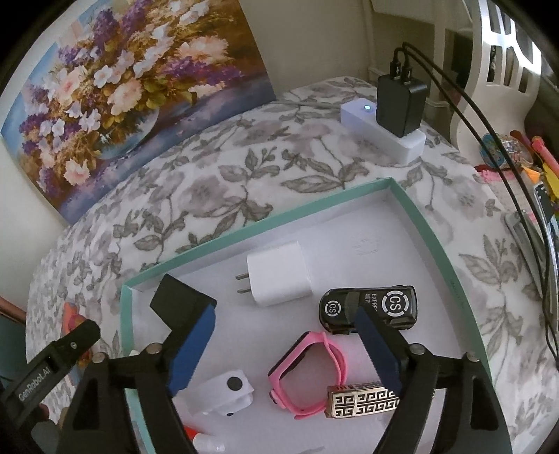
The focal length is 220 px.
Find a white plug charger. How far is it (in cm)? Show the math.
Pixel: (280, 279)
Endpoints: (249, 282), (306, 267)
Size in the image = √((306 - 249)² + (282 - 267)²) = 59 px
Physical size ≈ 4.3 cm
Distance = focal length · physical size / size in the image = 220 · 4.3 / 59 = 16.0 cm
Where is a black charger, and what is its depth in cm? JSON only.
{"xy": [182, 300], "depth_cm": 15.8}
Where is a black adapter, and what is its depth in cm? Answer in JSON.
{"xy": [402, 105], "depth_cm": 15.4}
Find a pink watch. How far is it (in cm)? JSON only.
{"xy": [307, 370], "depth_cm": 14.0}
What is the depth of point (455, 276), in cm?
11.9
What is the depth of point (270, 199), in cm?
22.2
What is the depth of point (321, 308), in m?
0.15
